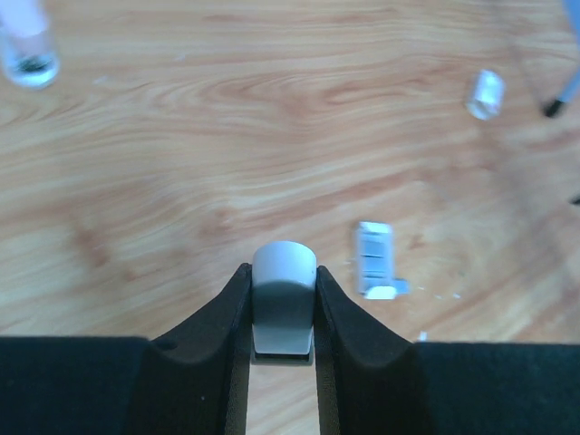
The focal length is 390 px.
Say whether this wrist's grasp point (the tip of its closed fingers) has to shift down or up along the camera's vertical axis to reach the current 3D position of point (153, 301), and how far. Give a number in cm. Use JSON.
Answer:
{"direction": "down", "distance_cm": 3.6}

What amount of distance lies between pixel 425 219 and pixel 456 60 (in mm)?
222

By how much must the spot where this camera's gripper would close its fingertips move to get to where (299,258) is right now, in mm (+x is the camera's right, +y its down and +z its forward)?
(5, -7, -23)

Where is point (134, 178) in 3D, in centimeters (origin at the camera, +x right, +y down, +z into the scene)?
(-10.8, -2.7, 27.1)

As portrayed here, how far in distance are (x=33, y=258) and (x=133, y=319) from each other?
0.070 m

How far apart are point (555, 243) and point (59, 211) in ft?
1.775

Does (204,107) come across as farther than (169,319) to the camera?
Yes

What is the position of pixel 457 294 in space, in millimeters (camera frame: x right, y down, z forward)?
(167, 77, 391)

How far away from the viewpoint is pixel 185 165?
290 mm

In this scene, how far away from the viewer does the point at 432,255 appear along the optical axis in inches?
15.27

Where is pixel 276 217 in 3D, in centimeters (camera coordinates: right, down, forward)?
(-1.1, 0.0, 31.6)

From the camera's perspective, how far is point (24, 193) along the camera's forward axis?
0.780 ft

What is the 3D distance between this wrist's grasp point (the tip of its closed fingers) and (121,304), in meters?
0.151

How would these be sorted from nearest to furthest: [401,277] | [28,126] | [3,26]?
1. [3,26]
2. [28,126]
3. [401,277]

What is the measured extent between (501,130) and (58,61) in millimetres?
480

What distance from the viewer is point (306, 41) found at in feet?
1.220

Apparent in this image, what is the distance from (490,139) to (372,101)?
0.181 m

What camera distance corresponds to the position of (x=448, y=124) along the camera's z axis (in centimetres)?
44.3

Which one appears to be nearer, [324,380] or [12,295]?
[324,380]

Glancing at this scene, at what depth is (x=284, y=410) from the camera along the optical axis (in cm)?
28.4

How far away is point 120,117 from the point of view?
27.5 cm

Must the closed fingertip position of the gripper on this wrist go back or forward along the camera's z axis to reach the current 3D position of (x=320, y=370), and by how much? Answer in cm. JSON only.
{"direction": "back", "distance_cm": 4.0}

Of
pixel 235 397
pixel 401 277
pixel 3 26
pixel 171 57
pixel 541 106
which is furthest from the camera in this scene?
pixel 541 106

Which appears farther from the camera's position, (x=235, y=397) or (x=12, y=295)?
(x=12, y=295)

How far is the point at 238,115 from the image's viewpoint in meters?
0.320

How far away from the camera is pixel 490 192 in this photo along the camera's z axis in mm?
452

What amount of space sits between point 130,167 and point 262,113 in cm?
11.8
